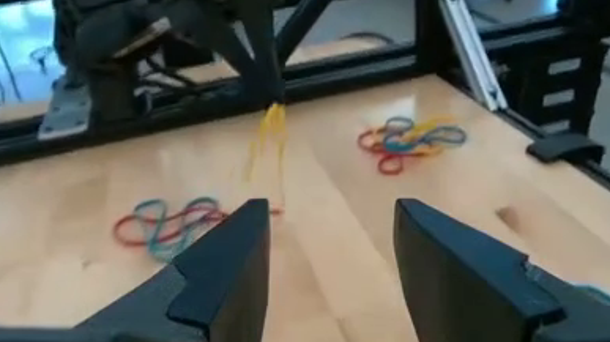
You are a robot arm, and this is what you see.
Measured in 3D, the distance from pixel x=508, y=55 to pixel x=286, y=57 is 273mm.
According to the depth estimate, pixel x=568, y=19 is 654mm from the camera.
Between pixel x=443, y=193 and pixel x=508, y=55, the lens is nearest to pixel x=443, y=193.
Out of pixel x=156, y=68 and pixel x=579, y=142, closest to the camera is pixel x=579, y=142.
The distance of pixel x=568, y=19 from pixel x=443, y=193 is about 401mm.
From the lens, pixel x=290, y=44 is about 536mm away.
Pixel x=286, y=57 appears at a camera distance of 539mm.
